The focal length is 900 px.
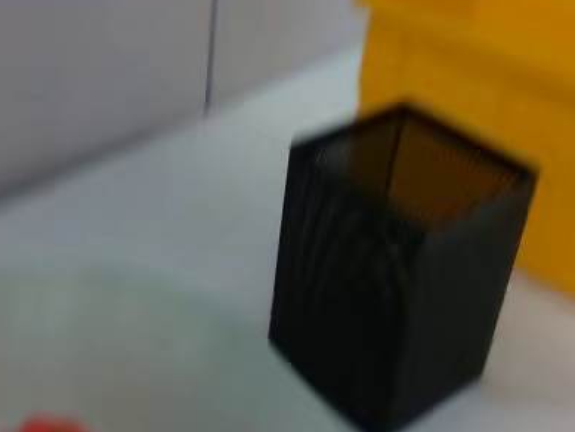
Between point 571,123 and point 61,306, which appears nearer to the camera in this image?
point 61,306

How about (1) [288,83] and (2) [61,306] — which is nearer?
(2) [61,306]

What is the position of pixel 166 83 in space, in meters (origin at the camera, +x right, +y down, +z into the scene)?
(-0.076, -0.084, 0.561)

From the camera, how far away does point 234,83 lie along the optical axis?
614 mm

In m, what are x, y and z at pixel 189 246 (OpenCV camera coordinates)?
(-0.052, 0.016, 0.481)

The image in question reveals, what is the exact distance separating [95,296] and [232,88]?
0.28 m

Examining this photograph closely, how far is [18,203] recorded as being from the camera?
49.6 centimetres

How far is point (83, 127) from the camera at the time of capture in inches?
20.57

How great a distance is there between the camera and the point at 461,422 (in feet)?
1.32

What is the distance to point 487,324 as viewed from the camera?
399 mm

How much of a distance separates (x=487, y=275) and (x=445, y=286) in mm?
29

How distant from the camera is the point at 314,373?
1.313ft

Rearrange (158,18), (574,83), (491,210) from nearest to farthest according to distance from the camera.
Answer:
(491,210), (574,83), (158,18)

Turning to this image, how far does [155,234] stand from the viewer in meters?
0.49

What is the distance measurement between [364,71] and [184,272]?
152 millimetres

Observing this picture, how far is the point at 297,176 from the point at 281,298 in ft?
0.21

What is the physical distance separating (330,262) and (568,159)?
0.15 meters

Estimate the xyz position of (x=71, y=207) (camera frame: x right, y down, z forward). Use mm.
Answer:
(-121, -4, 499)

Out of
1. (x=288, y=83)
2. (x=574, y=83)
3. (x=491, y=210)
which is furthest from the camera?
(x=288, y=83)

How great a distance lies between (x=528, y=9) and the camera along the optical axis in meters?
0.56

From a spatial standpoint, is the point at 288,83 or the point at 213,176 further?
the point at 288,83

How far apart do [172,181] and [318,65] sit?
198 mm

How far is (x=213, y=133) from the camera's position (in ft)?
1.90
